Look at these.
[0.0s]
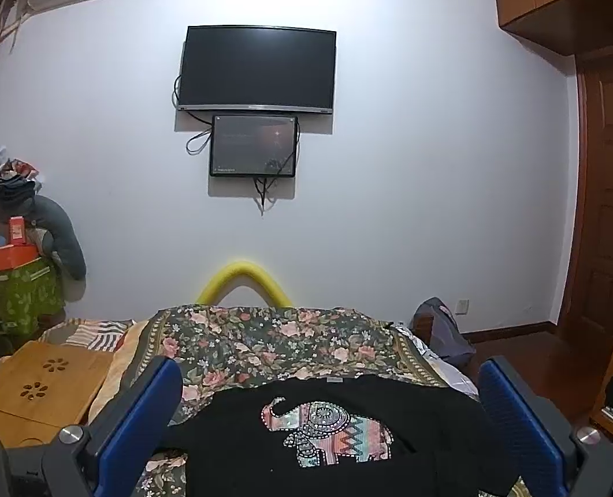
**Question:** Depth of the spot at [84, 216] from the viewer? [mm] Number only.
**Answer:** 1549

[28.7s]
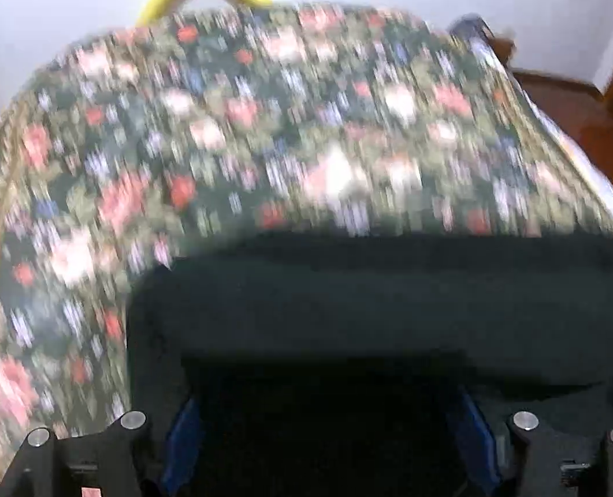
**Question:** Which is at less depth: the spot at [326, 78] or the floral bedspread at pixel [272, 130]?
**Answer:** floral bedspread at pixel [272, 130]

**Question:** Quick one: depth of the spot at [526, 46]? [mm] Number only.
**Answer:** 1259

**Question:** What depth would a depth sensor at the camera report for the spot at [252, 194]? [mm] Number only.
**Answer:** 297

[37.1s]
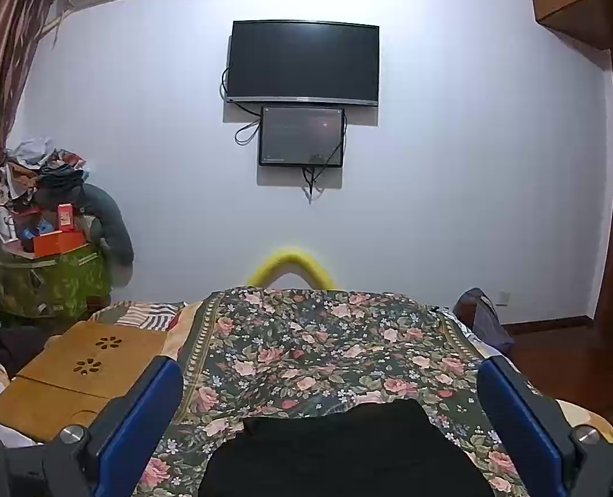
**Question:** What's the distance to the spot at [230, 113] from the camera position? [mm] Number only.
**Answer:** 1635

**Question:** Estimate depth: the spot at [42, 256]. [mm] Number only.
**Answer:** 1264

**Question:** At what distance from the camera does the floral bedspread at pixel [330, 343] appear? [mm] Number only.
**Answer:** 870

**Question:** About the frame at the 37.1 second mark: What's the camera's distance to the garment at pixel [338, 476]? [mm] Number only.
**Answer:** 340

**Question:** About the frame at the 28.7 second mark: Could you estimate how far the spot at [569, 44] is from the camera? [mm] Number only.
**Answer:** 1233

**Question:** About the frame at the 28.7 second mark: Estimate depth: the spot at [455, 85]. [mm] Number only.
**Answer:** 394

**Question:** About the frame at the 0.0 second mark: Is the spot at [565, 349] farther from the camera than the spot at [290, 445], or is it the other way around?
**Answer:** spot at [565, 349]

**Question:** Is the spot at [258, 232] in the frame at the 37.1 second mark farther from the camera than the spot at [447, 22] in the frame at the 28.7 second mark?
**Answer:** Yes.

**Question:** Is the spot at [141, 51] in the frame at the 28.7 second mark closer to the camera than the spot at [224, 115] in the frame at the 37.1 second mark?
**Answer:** Yes.

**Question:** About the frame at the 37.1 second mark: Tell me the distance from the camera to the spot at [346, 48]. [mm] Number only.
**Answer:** 1514

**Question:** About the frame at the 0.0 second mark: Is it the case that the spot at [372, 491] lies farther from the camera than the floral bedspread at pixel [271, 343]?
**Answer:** No.

